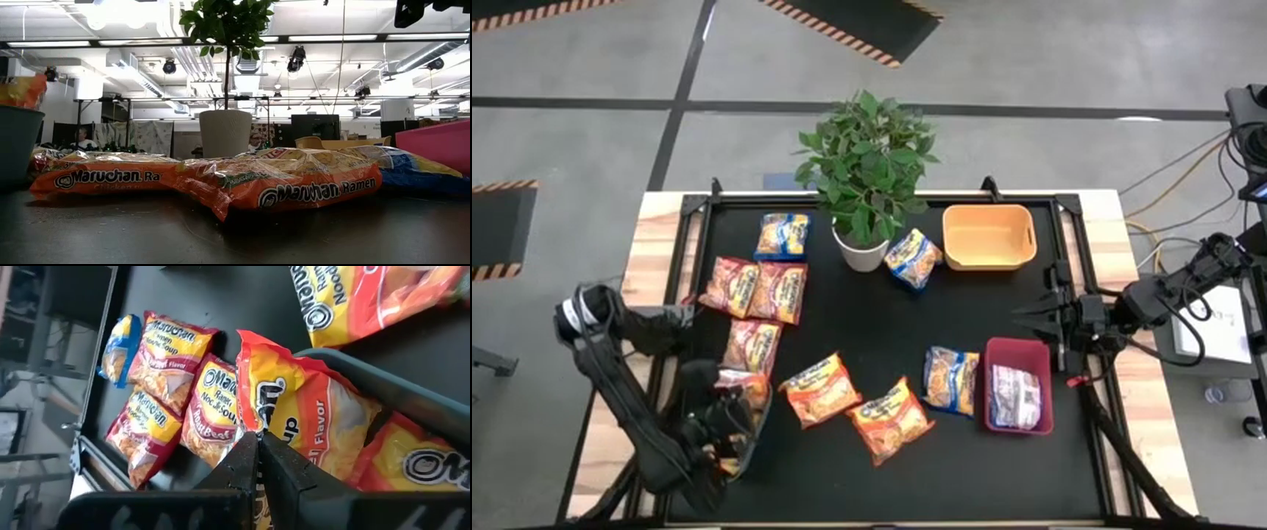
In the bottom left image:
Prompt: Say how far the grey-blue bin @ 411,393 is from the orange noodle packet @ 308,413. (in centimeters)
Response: I get 5.8 centimeters.

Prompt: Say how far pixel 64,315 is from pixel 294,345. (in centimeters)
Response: I get 279.2 centimeters.

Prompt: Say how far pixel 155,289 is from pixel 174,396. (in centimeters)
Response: I get 21.3 centimeters.

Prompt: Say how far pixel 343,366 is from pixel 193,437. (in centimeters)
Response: I get 16.2 centimeters.

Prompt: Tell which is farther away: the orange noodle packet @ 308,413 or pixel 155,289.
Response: Pixel 155,289, it's more distant.

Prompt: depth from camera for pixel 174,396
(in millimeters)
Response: About 299 millimeters from the camera.

